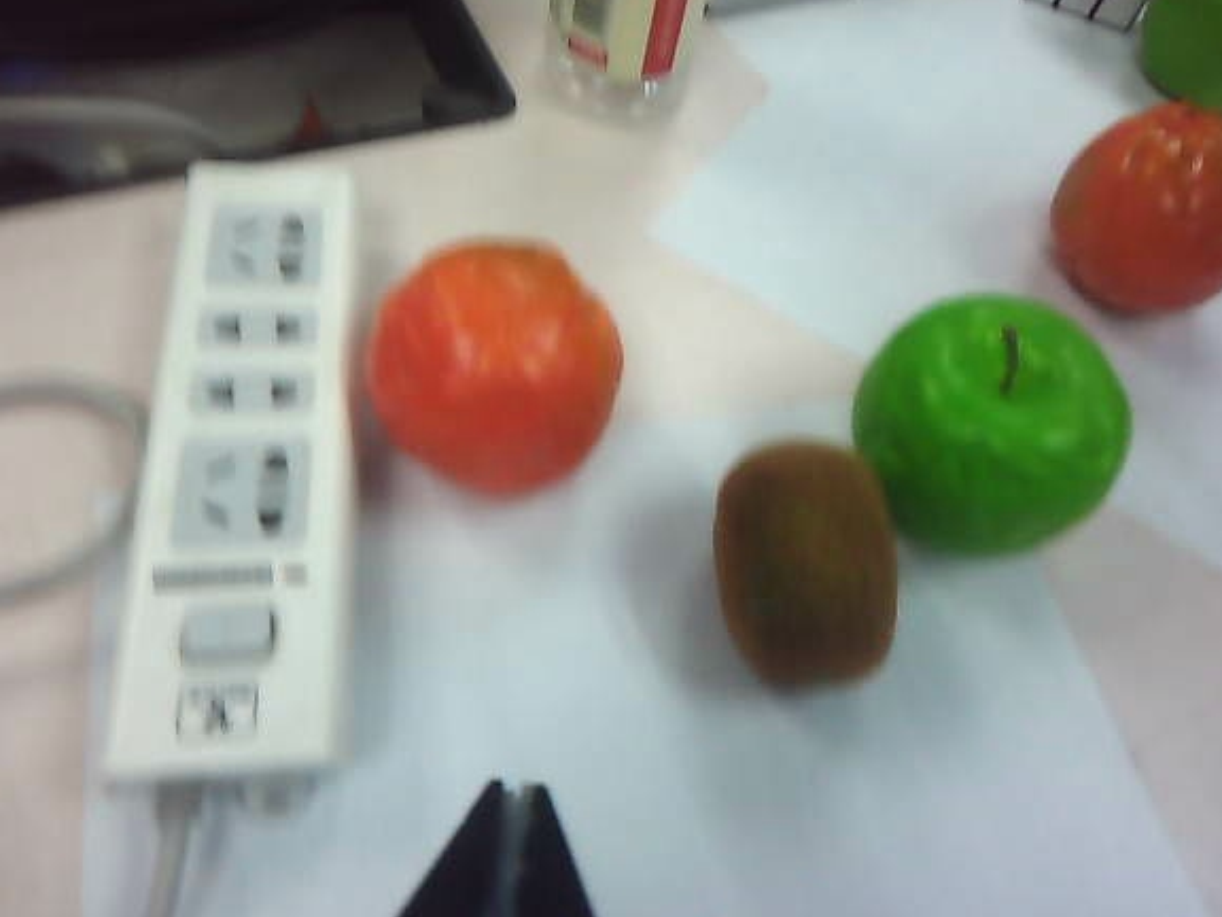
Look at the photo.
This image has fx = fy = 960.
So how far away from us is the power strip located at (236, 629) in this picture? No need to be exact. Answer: 245 millimetres
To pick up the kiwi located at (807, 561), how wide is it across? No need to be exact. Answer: 48 millimetres
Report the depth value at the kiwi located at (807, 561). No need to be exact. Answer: 258 millimetres
